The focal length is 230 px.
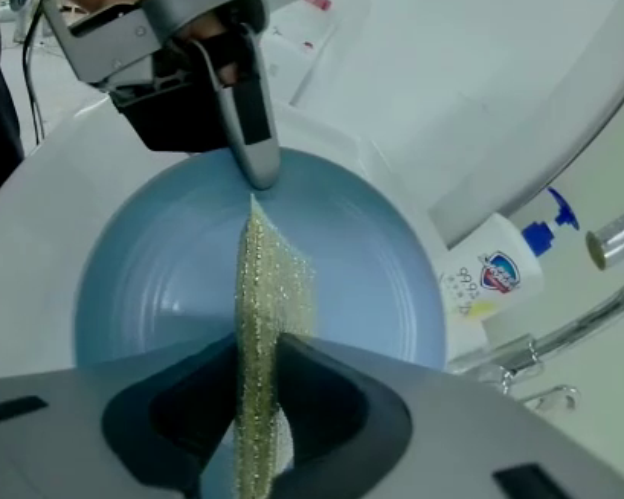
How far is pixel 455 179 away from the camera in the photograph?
1.154 ft

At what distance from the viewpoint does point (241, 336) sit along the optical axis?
0.095 m

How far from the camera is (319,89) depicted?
85.3 centimetres

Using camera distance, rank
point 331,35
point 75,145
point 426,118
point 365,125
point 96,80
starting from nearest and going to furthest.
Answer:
point 96,80 < point 75,145 < point 426,118 < point 365,125 < point 331,35

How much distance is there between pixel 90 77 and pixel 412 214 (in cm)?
43.1

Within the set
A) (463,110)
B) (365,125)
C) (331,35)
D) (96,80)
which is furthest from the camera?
(331,35)

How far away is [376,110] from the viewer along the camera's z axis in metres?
0.540

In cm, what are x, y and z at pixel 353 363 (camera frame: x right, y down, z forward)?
(1.6, 4.1, 8.2)

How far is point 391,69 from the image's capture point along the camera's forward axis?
508 mm

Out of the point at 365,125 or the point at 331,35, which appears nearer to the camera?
the point at 365,125

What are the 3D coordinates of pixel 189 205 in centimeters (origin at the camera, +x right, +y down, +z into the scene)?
(-7.8, -2.8, 13.3)

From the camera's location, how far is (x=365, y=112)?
0.574 metres

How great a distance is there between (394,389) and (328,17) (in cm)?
128.3

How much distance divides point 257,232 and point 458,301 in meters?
0.237

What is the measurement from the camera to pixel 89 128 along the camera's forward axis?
15.9cm

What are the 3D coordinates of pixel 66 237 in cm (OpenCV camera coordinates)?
(-22.0, -0.4, 13.8)

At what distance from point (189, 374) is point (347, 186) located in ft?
0.534

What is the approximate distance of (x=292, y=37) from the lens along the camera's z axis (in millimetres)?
824

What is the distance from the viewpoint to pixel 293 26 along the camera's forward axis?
2.566 ft

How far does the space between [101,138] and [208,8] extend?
0.704 ft

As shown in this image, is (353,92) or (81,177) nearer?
(81,177)

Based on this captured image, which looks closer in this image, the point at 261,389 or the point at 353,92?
the point at 261,389

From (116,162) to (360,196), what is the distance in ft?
0.826
